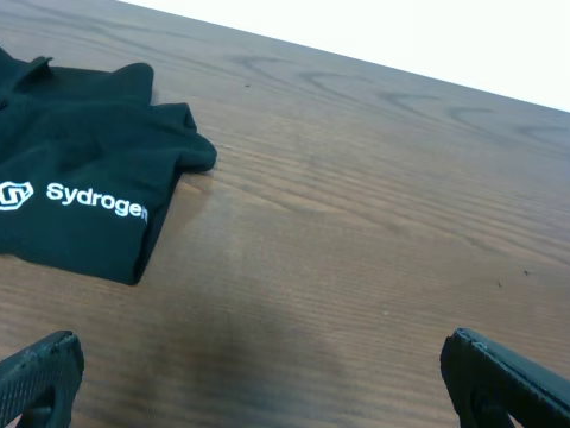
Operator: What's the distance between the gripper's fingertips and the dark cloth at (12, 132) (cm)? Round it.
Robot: 25 cm
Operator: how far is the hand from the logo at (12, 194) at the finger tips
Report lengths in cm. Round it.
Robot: 20 cm
